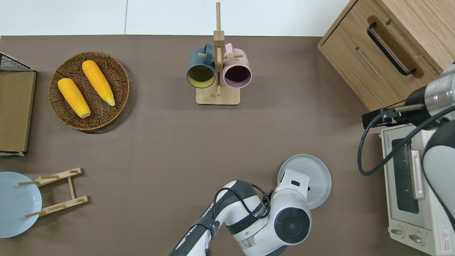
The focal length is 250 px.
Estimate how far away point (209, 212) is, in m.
0.50
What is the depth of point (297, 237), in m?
0.47
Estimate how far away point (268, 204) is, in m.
0.72
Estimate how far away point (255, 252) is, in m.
0.52
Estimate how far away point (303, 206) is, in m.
0.50
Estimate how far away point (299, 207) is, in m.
0.49
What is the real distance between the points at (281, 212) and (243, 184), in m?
0.11
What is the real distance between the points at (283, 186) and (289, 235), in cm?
15.9
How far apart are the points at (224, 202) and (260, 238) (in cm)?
10.2
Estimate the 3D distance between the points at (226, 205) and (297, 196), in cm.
15.8
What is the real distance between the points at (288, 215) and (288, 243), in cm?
5.2
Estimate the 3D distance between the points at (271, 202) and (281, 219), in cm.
12.3
